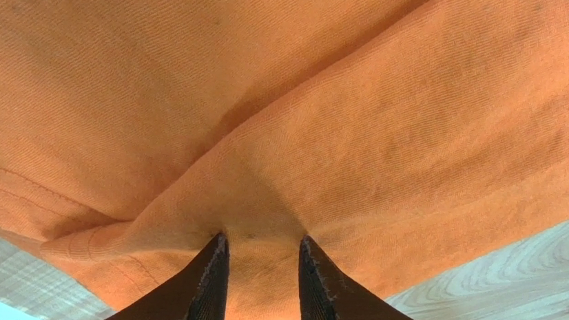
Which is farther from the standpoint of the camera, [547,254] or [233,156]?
[547,254]

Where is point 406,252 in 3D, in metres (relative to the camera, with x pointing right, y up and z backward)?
(0.044, -0.034, -0.163)

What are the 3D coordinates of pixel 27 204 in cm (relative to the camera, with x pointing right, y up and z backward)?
(-8.2, -1.4, -13.7)

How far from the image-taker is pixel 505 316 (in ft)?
0.691

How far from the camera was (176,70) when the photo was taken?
0.115 meters

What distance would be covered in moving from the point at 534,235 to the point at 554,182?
3.8 cm

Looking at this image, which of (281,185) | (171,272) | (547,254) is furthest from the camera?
(547,254)

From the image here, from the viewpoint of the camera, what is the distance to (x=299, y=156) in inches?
5.07

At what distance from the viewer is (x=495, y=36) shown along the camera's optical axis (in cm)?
11.1

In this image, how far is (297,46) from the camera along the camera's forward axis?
113mm

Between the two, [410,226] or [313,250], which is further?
[410,226]

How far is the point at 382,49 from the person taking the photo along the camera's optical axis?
0.113 m

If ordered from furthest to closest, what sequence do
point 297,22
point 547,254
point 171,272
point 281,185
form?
point 547,254 → point 171,272 → point 281,185 → point 297,22

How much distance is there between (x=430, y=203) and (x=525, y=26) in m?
0.056

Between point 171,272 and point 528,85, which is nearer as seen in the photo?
point 528,85

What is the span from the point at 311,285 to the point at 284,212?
0.037 m

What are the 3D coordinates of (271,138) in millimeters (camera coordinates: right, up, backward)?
(-4, 6, -125)

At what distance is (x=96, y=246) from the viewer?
0.141m

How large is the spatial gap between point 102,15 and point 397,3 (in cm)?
6.9

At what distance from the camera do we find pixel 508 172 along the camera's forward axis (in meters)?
0.137

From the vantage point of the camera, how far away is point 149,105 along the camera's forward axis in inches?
4.77

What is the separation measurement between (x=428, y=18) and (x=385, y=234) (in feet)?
0.247

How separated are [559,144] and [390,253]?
64 mm
